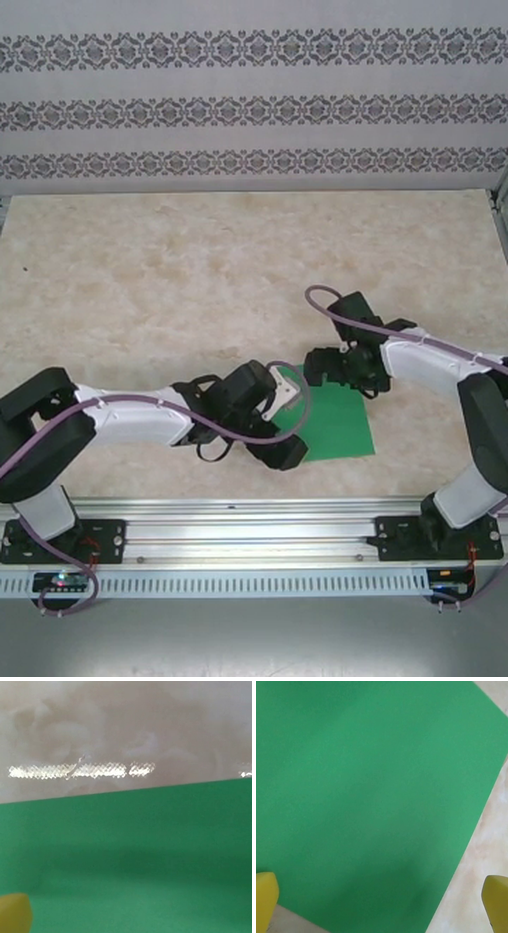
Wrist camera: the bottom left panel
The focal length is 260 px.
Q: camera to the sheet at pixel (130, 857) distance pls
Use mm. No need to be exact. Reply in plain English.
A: 100 mm or so.
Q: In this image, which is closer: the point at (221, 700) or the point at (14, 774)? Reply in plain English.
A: The point at (221, 700) is closer.
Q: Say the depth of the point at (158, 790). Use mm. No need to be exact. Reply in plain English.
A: Around 92 mm.
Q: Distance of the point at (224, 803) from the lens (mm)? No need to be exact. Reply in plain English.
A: That's 87 mm.
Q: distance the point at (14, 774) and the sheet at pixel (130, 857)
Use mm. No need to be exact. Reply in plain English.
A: Close to 55 mm.
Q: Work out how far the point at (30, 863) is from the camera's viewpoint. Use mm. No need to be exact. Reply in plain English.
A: Looks like 111 mm.
